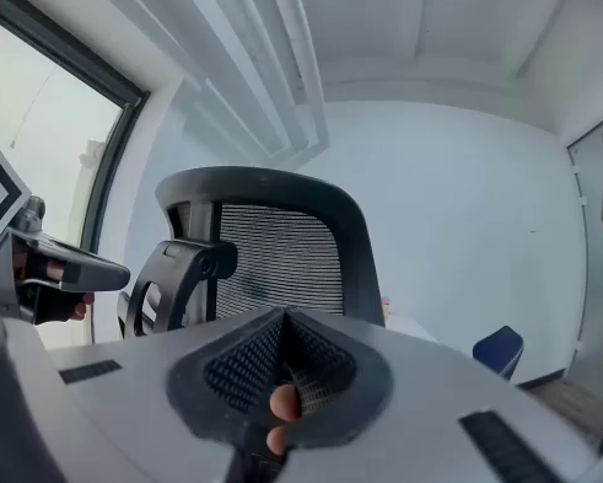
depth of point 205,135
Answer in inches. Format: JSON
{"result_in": 31.5}

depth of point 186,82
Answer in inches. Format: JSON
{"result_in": 21.3}

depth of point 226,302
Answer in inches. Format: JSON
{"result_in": 7.4}

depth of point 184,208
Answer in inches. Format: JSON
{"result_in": 6.9}

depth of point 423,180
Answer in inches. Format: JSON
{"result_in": 48.5}

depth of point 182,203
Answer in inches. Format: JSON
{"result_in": 6.6}

